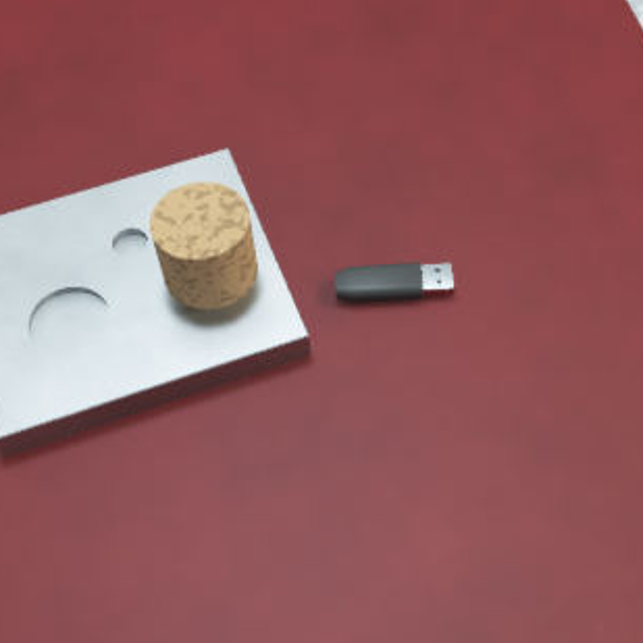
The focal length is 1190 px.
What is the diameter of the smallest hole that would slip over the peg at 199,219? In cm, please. 3.6
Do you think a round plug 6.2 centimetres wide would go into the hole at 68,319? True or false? false
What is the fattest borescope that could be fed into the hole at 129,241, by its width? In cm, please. 1.4
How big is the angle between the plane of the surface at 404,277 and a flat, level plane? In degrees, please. 2
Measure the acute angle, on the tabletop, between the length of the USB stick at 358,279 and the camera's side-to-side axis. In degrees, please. 2
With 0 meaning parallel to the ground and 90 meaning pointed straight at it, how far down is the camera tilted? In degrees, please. 56
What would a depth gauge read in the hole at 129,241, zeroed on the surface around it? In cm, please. 0.4
